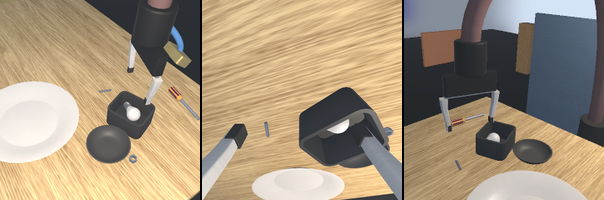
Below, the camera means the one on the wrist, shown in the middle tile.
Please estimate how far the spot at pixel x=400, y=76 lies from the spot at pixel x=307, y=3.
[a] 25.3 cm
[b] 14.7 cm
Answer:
[b] 14.7 cm
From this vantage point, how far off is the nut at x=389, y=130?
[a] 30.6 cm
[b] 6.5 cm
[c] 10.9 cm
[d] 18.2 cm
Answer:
[d] 18.2 cm
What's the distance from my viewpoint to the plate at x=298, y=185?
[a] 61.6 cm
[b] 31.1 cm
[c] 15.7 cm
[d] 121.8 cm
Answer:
[b] 31.1 cm
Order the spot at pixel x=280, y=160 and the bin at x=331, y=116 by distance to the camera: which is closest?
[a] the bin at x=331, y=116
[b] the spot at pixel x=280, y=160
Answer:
[a] the bin at x=331, y=116
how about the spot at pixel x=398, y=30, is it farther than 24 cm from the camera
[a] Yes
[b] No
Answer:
[b] No
